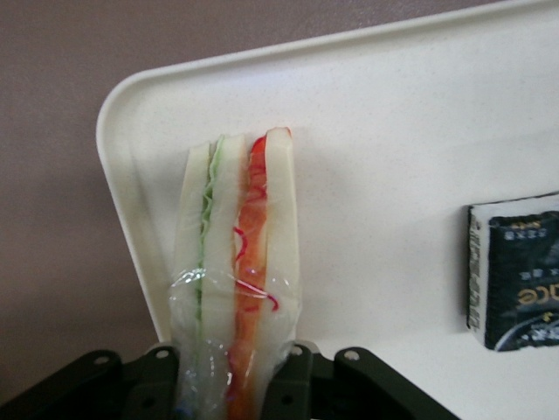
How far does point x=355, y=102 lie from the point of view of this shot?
About 16.6 cm from the camera.
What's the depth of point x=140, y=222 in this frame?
About 18.4 cm.
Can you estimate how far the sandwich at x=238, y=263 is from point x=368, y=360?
Close to 5.4 cm.
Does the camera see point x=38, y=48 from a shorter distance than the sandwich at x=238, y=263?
no
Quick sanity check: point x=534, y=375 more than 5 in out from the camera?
yes
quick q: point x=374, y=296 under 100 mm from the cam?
no
